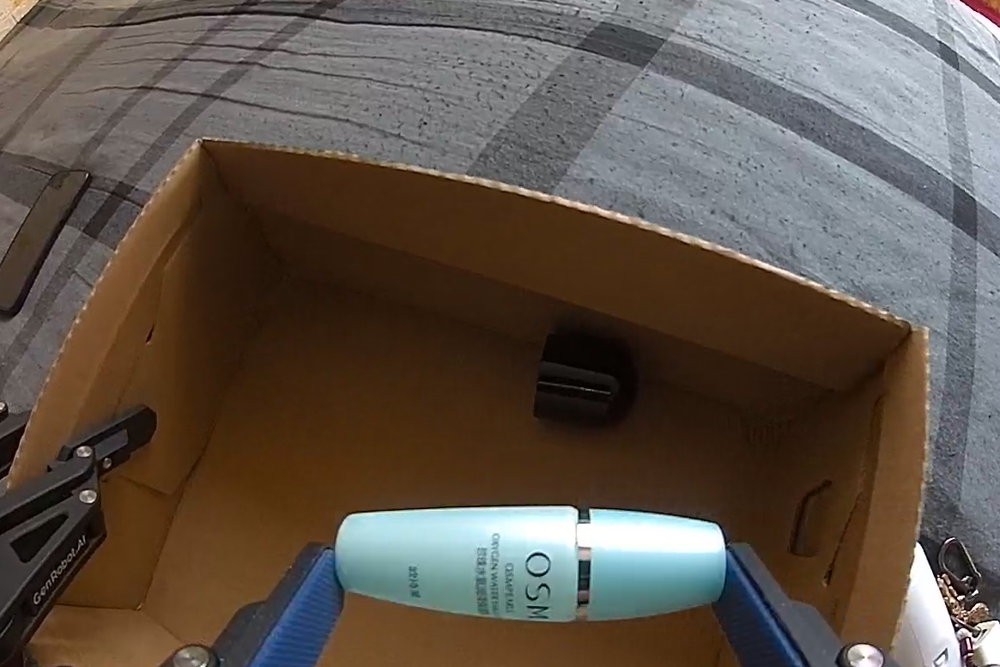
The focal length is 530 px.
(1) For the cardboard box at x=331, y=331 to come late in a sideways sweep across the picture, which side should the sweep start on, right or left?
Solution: right
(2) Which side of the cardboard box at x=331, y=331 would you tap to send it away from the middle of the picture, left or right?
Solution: right
